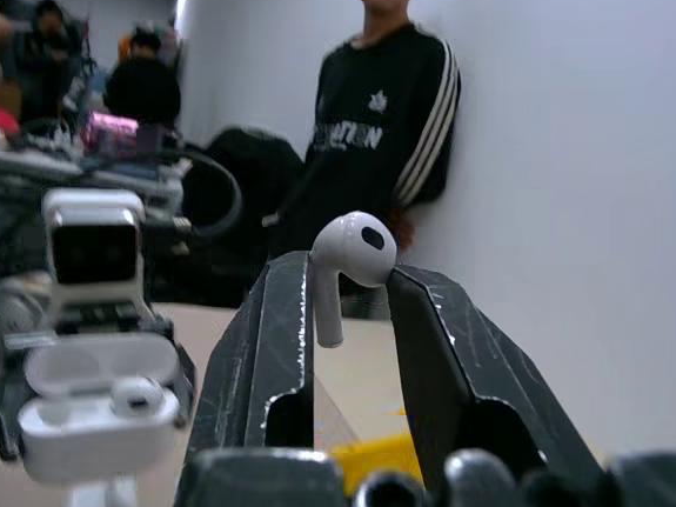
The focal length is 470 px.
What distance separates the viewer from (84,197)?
0.232 metres

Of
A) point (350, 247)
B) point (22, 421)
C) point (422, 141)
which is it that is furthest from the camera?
point (422, 141)

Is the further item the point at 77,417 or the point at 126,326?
the point at 126,326

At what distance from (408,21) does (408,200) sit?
44.2 centimetres

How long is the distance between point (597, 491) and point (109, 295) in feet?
0.810

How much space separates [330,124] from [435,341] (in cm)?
120.8

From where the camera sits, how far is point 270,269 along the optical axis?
3.36 inches

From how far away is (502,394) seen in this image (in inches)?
2.43

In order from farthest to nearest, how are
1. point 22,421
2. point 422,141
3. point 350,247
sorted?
1. point 422,141
2. point 22,421
3. point 350,247

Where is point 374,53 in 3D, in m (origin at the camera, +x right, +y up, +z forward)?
(0.090, 0.497, 1.148)

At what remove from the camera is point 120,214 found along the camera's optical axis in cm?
23.0

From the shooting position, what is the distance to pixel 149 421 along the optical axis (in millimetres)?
168

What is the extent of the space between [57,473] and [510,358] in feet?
0.546

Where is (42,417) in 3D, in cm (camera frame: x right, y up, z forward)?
(-10.2, -5.6, 15.6)

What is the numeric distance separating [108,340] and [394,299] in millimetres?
135

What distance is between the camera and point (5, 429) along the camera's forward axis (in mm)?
157

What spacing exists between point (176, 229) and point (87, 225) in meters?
0.048

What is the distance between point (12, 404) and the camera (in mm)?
164

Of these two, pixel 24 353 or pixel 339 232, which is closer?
pixel 339 232

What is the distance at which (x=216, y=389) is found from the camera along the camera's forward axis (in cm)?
6.0

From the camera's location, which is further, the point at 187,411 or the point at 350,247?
the point at 187,411

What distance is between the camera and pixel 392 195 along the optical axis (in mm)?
1170

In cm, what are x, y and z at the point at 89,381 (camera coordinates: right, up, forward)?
(-9.1, -4.7, 16.8)
